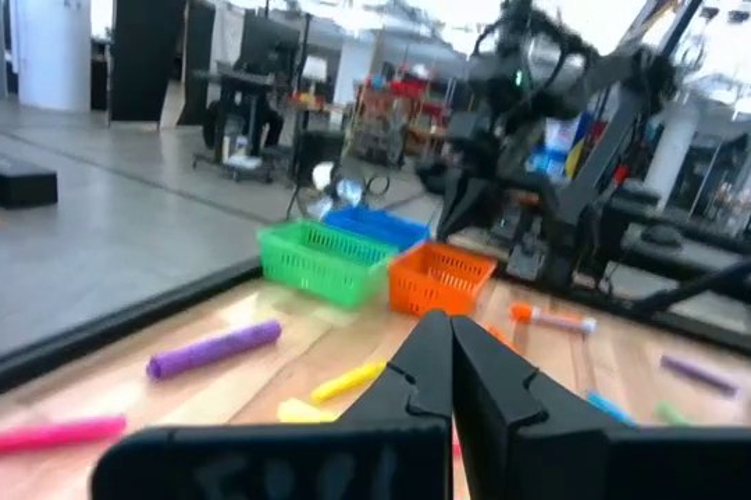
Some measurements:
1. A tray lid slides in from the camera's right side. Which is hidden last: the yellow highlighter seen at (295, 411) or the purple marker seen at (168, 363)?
the purple marker
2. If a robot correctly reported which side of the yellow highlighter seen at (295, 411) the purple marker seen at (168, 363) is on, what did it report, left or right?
left
